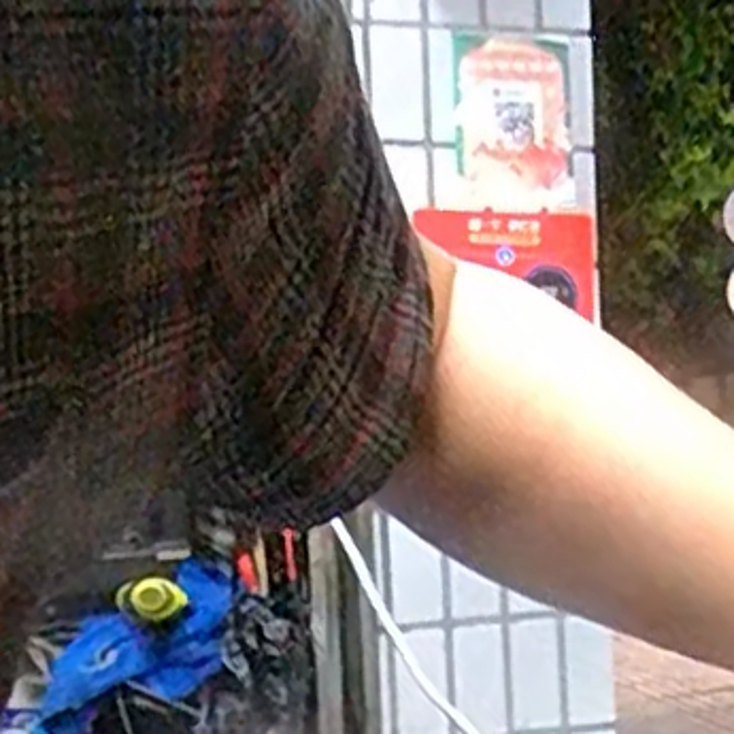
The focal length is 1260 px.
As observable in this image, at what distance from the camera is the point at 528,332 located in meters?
0.45

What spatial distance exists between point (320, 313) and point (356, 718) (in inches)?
30.07

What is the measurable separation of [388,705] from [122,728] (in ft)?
0.86

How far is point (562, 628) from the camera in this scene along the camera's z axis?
3.541ft

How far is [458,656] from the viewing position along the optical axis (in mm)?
1085

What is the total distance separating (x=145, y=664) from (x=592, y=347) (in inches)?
32.24

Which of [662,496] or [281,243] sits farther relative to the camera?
[662,496]

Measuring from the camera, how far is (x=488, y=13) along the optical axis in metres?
1.13

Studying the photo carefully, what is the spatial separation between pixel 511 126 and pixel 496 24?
0.09m

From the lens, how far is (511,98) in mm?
1121

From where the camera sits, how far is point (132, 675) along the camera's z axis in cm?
115.9

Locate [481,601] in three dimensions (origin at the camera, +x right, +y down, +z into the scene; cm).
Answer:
(9.8, 20.0, 106.6)

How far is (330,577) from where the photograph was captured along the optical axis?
105.2 cm

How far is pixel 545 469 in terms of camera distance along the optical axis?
409 millimetres

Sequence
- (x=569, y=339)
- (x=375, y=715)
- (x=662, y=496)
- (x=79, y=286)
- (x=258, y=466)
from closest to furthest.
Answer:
(x=79, y=286) → (x=258, y=466) → (x=662, y=496) → (x=569, y=339) → (x=375, y=715)

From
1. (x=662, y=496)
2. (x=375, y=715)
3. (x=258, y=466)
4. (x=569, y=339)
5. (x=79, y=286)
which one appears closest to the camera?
(x=79, y=286)

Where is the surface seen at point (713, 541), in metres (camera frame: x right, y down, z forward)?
(0.102, 0.051, 0.366)

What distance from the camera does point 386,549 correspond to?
3.401 ft

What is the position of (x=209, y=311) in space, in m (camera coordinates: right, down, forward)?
(-0.038, -0.013, 0.312)

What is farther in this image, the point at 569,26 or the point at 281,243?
the point at 569,26

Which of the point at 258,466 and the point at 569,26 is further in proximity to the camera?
the point at 569,26

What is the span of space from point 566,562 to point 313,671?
0.70m

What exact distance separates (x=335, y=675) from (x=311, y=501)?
0.72m
